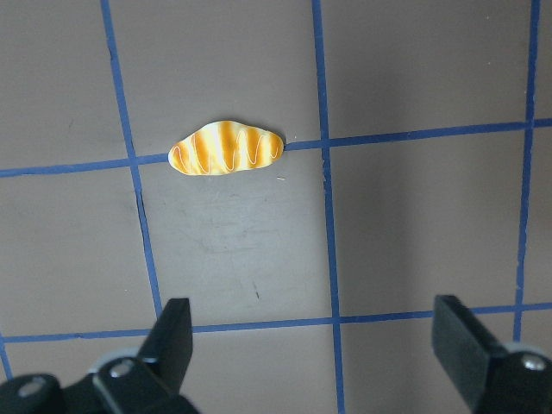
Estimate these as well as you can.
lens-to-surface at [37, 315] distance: 56 centimetres.
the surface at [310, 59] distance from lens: 46 centimetres.
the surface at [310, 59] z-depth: 46 centimetres.
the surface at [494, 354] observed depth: 11 centimetres.
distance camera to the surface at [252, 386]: 57 centimetres.
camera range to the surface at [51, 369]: 58 centimetres.
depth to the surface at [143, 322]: 56 centimetres.
